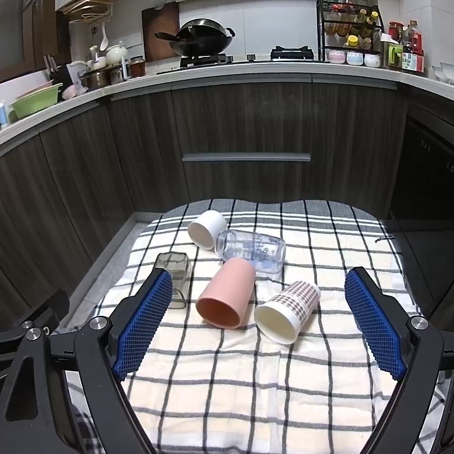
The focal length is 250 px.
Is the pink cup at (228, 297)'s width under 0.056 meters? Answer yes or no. no
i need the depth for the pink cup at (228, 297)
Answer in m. 0.349 meters
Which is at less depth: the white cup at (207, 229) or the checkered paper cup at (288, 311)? the checkered paper cup
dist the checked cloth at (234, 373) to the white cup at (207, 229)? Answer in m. 0.284 meters
